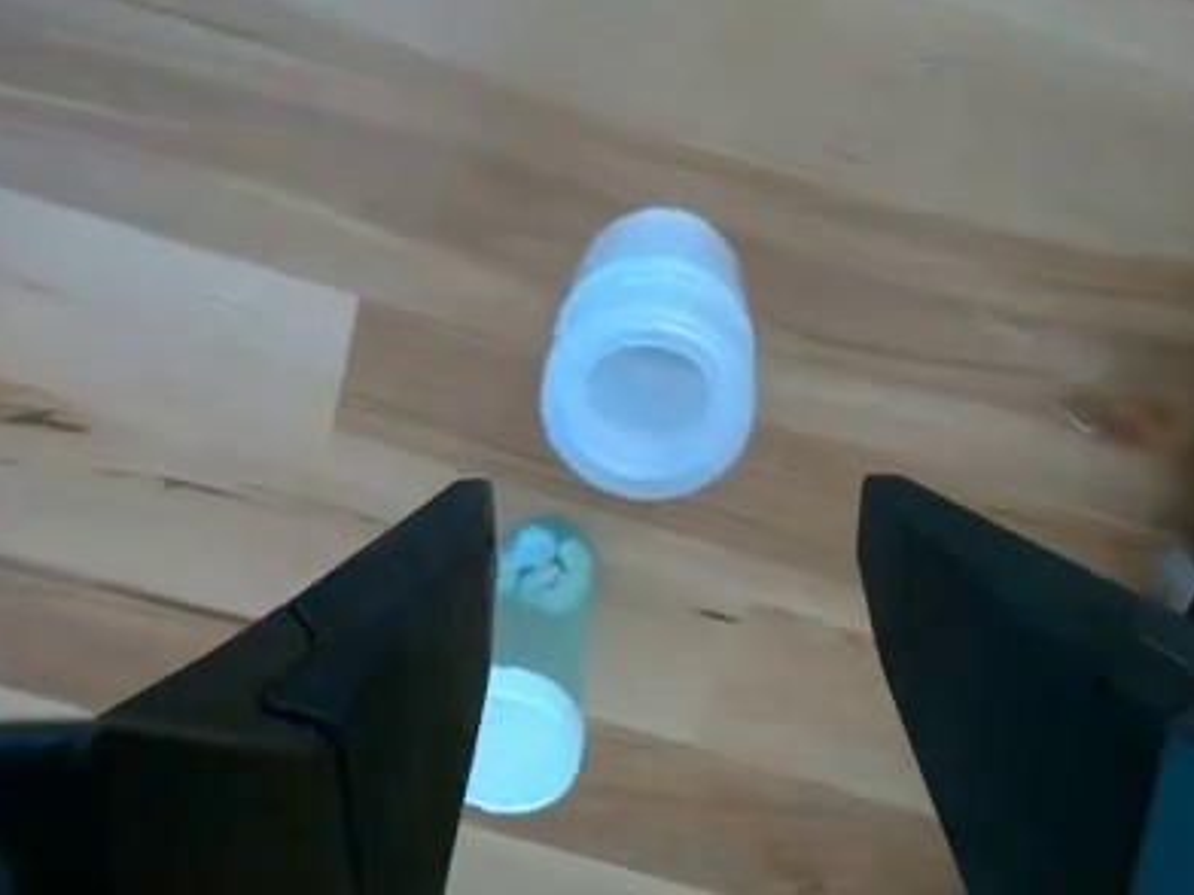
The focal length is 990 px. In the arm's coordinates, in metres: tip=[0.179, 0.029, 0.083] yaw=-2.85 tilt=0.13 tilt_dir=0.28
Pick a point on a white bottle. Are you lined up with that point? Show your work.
White bottle: pixel (650, 363)
Going straight down, the gripper lands at: (710, 379)
Offset right in the picture ≈ -0.009 m
Offset up in the picture ≈ 0.003 m
Picture right, in the arm's axes = (cos(yaw), sin(yaw)) = (cos(-2.85), sin(-2.85)) = (-0.958, -0.287)
Picture up, in the arm's axes = (-sin(yaw), cos(yaw)) = (0.287, -0.958)
Move = offset right · picture right + offset up · picture up = -0.009 · (-0.958, -0.287) + 0.003 · (0.287, -0.958) = (0.009, 0.000) m
Goal = tip + move = (0.179, 0.029) + (0.009, 0.000) = (0.188, 0.029) m
Distance to move = √(0.009² + 0.000²) = 0.009 m
Lined up (within 0.02 m)? 0.009 < 0.02, so yes
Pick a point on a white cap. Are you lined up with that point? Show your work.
White cap: pixel (528, 759)
Going straight down, the gripper lands at: (710, 379)
Offset right in the picture ≈ -0.028 m
Offset up in the picture ≈ -0.070 m
Picture right, in the arm's axes = (cos(yaw), sin(yaw)) = (cos(-2.85), sin(-2.85)) = (-0.958, -0.287)
Picture up, in the arm's axes = (-sin(yaw), cos(yaw)) = (0.287, -0.958)
Move = offset right · picture right + offset up · picture up = -0.028 · (-0.958, -0.287) + (-0.070) · (0.287, -0.958) = (0.007, 0.075) m
Goal = tip + move = (0.179, 0.029) + (0.007, 0.075) = (0.186, 0.104) m
Distance to move = √(0.007² + 0.075²) = 0.075 m
Lined up (within 0.02 m)? 0.075 ≥ 0.02, so no
